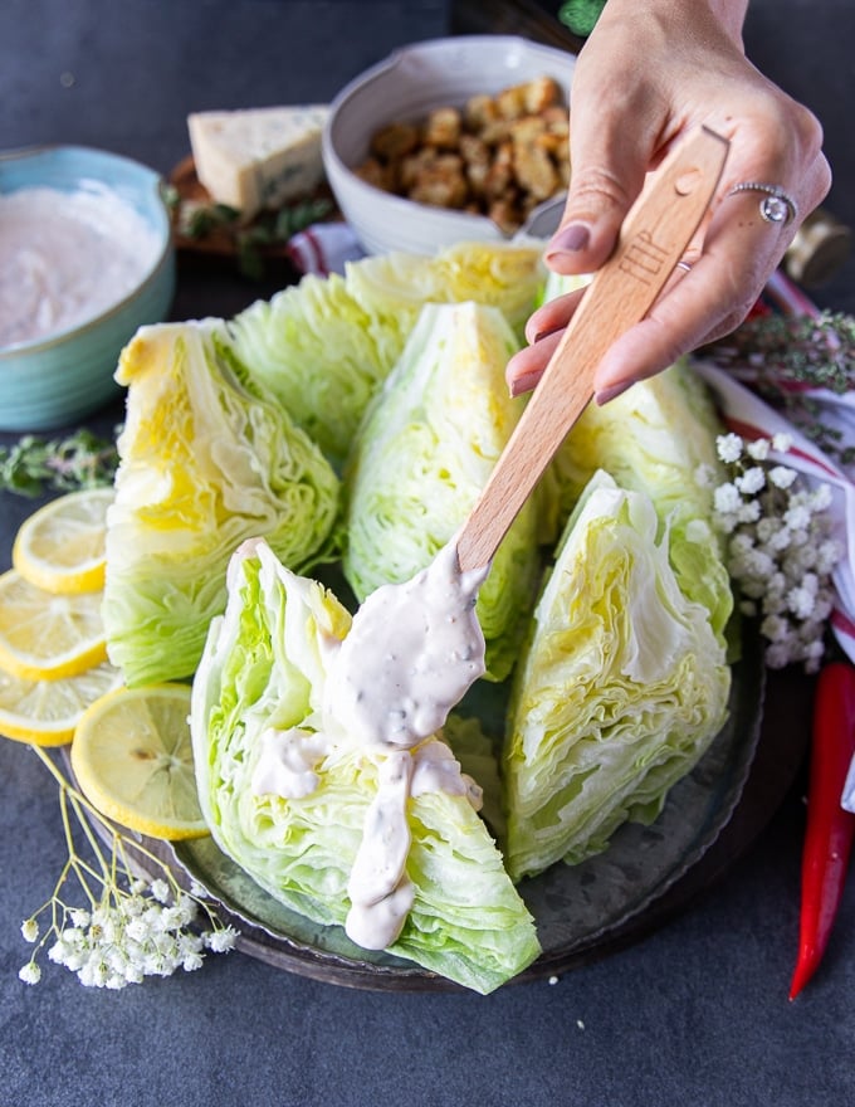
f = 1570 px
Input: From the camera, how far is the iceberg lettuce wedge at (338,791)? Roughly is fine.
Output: 49 centimeters
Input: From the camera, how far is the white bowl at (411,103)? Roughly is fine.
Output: 77 centimeters
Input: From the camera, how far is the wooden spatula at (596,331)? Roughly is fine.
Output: 45 centimeters
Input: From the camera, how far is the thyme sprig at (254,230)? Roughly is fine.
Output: 75 centimeters
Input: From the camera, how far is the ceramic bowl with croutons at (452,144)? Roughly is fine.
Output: 75 centimeters
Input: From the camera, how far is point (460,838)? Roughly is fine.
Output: 48 centimeters
